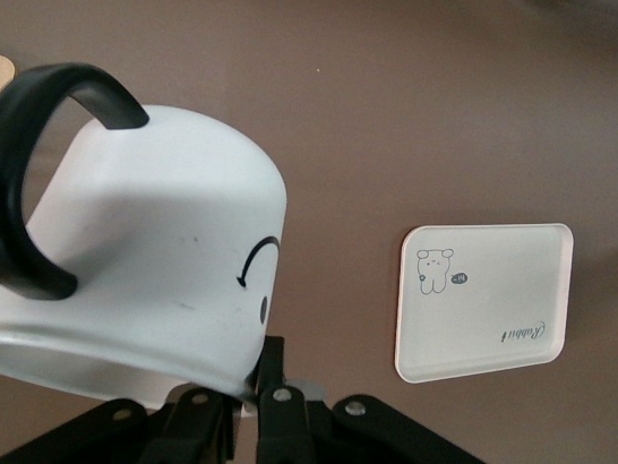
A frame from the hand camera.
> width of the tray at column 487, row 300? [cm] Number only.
22.0
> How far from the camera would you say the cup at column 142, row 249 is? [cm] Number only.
11.7
